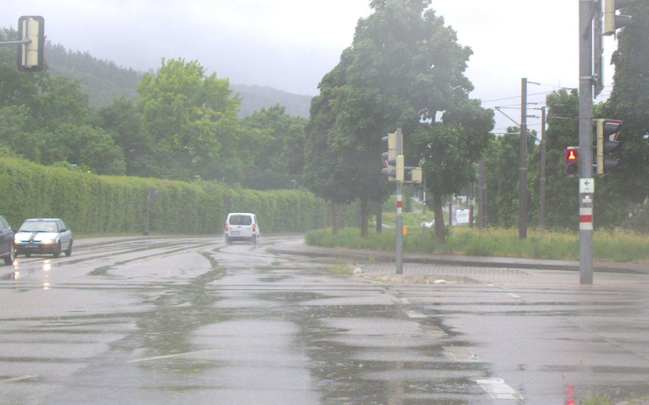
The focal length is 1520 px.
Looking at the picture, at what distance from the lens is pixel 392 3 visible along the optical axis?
54969 mm

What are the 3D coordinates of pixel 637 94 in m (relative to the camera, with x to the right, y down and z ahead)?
(9.43, -3.22, 45.95)

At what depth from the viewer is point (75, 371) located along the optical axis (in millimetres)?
13573

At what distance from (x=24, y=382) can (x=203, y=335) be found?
15.5ft

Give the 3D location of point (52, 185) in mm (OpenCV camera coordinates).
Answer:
(-14259, -877, 79217)

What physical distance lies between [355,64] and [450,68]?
1243 centimetres

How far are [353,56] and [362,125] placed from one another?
12.0m

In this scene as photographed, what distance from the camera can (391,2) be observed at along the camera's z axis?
55.0m

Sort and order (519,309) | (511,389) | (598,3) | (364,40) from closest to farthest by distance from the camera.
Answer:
(511,389) → (519,309) → (598,3) → (364,40)

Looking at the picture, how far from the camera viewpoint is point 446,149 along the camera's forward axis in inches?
2083

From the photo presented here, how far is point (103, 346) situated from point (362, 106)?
37.2m

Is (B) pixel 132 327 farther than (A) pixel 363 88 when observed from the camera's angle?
No

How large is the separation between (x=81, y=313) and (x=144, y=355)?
607cm

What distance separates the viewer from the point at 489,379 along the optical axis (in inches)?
528

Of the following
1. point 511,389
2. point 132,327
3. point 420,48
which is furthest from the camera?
point 420,48

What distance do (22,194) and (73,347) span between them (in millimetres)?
56541

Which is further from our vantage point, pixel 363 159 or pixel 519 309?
pixel 363 159

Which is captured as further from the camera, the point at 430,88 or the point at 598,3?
the point at 430,88

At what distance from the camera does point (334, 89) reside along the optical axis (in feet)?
212

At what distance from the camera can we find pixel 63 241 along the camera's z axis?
52.2 metres

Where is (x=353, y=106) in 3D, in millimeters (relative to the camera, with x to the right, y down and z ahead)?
(1063, -3470, 55410)

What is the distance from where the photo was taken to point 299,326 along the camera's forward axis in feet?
62.3

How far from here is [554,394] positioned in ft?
39.7
